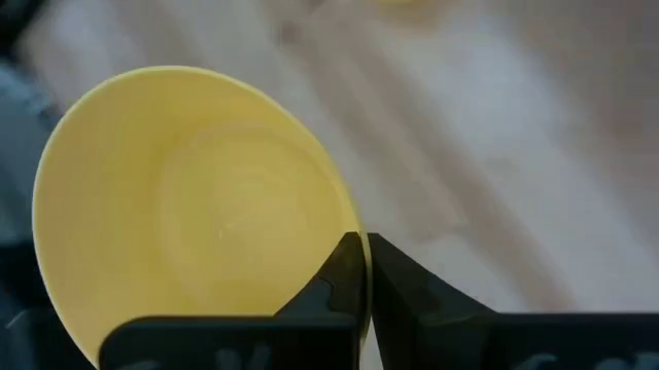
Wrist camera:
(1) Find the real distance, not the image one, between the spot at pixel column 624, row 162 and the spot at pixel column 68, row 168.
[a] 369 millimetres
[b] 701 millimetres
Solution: a
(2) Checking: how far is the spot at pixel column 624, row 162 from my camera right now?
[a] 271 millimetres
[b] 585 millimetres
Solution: a
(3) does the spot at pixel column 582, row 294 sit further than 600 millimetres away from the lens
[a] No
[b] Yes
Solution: a
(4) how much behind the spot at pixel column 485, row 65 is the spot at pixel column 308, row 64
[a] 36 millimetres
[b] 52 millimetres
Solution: b
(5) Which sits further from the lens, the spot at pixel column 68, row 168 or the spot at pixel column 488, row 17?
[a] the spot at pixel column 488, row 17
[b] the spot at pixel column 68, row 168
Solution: a
